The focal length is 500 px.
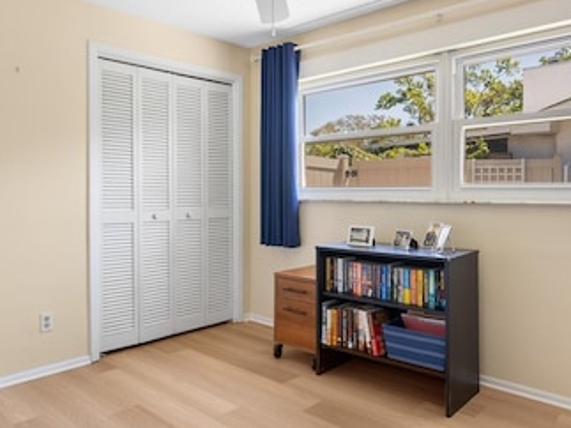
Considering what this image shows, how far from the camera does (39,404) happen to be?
9.05 ft

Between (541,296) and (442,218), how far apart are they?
71 cm

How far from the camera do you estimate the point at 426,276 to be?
2797 millimetres

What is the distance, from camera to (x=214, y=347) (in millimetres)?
3723

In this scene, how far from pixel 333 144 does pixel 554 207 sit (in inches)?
65.5

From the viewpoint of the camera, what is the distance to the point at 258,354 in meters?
3.57

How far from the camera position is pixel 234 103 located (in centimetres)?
427

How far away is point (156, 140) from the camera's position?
3775 mm

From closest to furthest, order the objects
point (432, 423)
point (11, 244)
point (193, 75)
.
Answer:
point (432, 423), point (11, 244), point (193, 75)

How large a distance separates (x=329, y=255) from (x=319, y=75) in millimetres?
1446

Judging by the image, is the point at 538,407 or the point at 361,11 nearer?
the point at 538,407

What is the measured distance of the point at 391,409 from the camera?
272 centimetres

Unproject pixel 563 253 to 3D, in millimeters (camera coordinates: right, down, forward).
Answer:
(1489, 210, 2676)

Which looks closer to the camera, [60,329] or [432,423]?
[432,423]

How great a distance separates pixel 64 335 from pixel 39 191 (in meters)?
0.95

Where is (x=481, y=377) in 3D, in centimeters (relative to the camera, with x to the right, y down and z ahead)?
(118, 98, 301)

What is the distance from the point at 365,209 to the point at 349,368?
43.0 inches

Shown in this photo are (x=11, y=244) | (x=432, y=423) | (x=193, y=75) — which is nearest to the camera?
(x=432, y=423)

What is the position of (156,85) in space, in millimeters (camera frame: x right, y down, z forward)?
(-980, -977, 3734)

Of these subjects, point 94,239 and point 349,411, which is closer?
point 349,411

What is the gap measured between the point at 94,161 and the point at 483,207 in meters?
2.54

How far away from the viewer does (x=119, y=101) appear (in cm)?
352

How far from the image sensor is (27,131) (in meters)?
3.06
